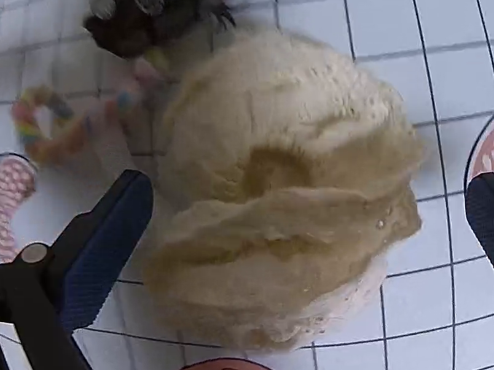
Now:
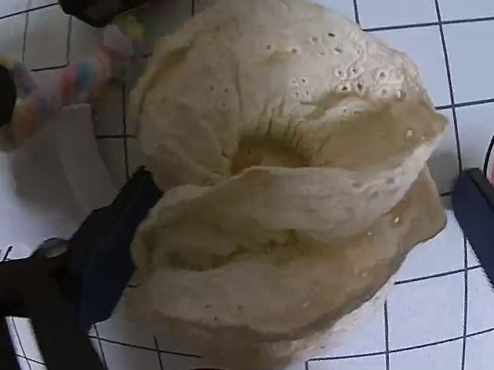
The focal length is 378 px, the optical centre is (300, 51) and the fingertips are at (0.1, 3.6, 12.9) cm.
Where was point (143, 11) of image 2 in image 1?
[169, 45]
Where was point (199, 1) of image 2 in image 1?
[216, 35]
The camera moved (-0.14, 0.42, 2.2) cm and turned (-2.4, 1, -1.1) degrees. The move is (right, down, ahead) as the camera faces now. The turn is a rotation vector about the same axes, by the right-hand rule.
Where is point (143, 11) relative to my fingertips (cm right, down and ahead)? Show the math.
In image 1: (169, 45)
Lens distortion: too large to triangulate
Depth by eye ≈ 13.6 cm
Right of the camera ≈ -6.1 cm
Down from the camera ≈ -1.6 cm
Offset = (right, down, depth) - fingertips = (-6.1, -1.6, 13.6) - (0.1, 3.6, 12.9) = (-6.2, -5.2, 0.7) cm
If I closed now, would that point be between the fingertips? no
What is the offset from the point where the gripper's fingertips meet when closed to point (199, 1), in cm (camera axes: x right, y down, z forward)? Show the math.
In image 1: (216, 35)
Lens distortion: small
Without the rotation = (216, 35) rotated by (2.4, -1, 1.1) degrees = (209, 17)
Parallax in y = 17 - 1 = 16 px
Pixels from centre = 17 - 51 = -34 px
Depth = (focal length · move down - pixels from centre · move ahead) / parallax = (378 · 0.42 - (-34) · 2.2) / 16 = (158.76 - (-74.8)) / 16 = 233.56 / 16 = 14.6 cm
Right of the camera = (x - centre x) · depth / focal length = (199 - 300) · 14.6 / 378 = -3.9 cm
Down from the camera = (y - centre y) · depth / focal length = (1 - 51) · 14.6 / 378 = -1.9 cm
Offset = (right, down, depth) - fingertips = (-3.9, -1.9, 14.6) - (0.1, 3.6, 12.9) = (-4.0, -5.5, 1.7) cm
If I closed now, would that point be between the fingertips? no
